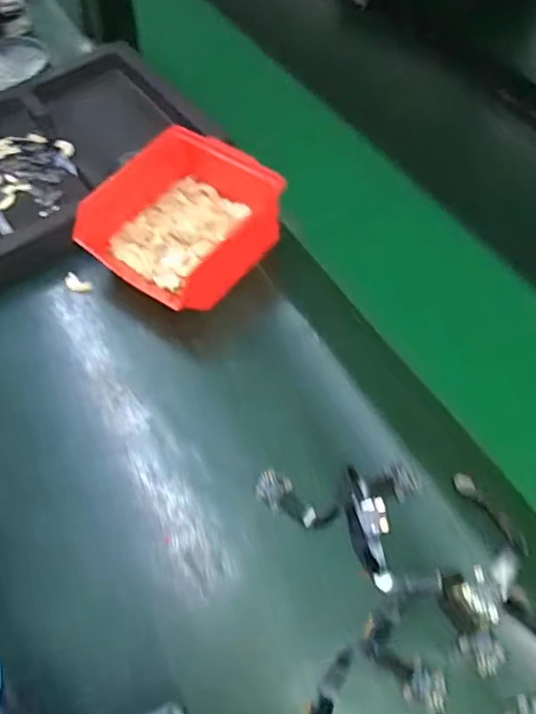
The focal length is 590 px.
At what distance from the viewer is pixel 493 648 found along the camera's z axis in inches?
13.58

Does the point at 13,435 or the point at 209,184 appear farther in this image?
the point at 209,184

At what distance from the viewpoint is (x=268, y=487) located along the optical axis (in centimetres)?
38.7

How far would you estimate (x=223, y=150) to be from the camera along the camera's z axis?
18.27 inches

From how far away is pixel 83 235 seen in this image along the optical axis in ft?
1.496

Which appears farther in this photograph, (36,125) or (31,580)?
(36,125)

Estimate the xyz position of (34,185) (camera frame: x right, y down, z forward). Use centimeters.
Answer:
(-22.4, -16.6, 52.4)

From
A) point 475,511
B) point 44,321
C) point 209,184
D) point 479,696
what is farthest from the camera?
point 209,184

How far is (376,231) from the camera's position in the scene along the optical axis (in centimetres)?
50.3

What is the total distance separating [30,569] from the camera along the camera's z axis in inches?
14.30

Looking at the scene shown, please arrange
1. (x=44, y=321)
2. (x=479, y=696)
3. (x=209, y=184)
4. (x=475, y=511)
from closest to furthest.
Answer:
(x=479, y=696) → (x=475, y=511) → (x=44, y=321) → (x=209, y=184)

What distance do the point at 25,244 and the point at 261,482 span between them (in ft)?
0.916

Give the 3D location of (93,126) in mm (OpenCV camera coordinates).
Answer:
(-192, -253, 600)

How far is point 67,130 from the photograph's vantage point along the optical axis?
22.67 inches

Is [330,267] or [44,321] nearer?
[44,321]

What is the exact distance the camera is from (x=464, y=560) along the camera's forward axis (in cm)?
36.6

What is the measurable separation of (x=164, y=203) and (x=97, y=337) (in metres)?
0.134

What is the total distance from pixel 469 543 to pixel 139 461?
0.211m

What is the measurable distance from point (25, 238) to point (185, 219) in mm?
138

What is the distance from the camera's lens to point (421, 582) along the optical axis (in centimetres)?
36.1

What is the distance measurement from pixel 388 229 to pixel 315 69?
57.8 cm

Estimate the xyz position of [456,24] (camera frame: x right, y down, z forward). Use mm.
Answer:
(269, -491, 857)

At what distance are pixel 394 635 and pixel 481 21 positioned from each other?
84.8cm
